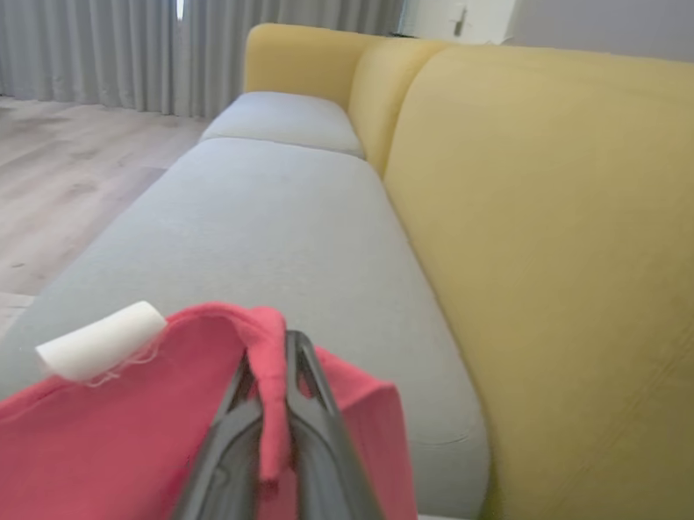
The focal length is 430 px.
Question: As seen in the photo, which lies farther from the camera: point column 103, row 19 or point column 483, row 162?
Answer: point column 103, row 19

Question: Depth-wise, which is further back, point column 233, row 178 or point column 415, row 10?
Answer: point column 415, row 10

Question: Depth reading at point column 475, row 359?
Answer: 1.9 ft

